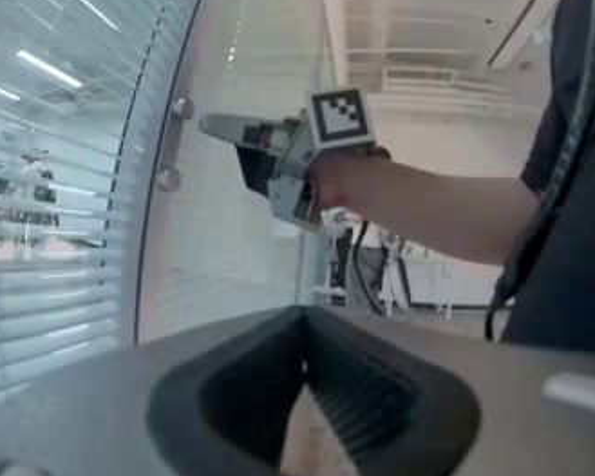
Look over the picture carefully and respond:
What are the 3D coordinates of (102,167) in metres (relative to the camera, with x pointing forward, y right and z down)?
(0.251, -0.213, -0.068)

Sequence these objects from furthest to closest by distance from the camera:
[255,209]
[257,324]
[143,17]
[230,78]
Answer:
[255,209], [230,78], [143,17], [257,324]

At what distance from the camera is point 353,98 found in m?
0.253

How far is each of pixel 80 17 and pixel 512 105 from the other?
167.00 inches

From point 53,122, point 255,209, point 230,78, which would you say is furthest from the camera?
point 255,209

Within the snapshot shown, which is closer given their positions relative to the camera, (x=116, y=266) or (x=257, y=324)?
(x=257, y=324)

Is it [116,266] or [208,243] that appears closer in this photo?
[116,266]

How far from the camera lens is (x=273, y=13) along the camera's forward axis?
0.603 metres

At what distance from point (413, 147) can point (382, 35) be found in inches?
58.27

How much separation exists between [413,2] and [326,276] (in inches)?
116.10

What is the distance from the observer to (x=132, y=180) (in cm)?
29.7

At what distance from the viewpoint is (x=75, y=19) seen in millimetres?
161

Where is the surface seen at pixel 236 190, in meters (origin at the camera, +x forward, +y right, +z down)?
(0.580, -0.134, -0.100)

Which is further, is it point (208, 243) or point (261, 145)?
point (208, 243)

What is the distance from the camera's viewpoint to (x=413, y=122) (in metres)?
3.319

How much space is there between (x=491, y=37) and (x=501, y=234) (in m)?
3.514

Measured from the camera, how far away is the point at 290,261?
120.0cm

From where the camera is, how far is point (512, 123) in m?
3.121

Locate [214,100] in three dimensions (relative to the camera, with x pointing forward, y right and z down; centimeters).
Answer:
(42.7, -14.8, -23.8)

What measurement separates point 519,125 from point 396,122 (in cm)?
189.7

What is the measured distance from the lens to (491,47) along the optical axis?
7.666 ft

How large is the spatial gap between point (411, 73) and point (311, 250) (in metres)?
2.678

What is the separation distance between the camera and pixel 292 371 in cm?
10.8
